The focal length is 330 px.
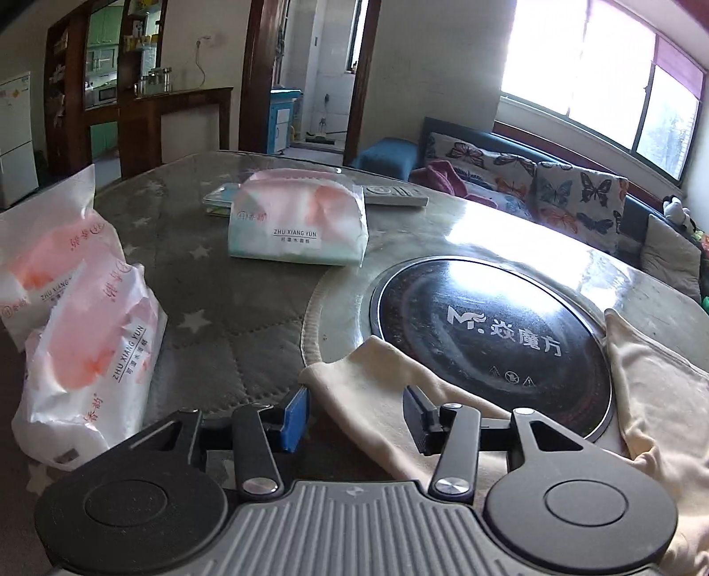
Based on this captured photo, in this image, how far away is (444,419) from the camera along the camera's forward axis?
9.5 centimetres

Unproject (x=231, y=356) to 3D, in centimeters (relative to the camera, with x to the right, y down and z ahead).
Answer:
(-7.7, 2.8, 19.3)

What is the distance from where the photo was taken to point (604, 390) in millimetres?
214

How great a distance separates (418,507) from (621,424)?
0.23 metres

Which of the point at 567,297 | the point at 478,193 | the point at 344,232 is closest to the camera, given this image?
the point at 344,232

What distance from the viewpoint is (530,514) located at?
0.05 m

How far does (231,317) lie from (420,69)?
1887mm

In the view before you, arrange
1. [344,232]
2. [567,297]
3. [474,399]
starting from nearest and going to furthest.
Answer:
[474,399], [344,232], [567,297]

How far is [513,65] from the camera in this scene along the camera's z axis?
1.75m

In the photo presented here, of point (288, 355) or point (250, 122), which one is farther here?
point (250, 122)

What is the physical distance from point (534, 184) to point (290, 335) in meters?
1.75

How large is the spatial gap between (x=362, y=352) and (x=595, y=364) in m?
0.22

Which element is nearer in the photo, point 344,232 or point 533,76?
point 344,232

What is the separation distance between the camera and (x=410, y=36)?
52.39 inches

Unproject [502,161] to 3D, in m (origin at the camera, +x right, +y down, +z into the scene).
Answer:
(0.769, -0.780, 1.455)

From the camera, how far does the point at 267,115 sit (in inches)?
79.43

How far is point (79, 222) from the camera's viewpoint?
0.547 feet

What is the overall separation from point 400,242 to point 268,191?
0.515 ft

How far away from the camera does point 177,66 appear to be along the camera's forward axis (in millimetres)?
1629

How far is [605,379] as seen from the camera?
0.734 ft

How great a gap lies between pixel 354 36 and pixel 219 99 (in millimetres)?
2393

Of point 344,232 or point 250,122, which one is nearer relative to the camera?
point 344,232

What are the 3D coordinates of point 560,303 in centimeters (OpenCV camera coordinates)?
(22.6, -0.8, 30.9)
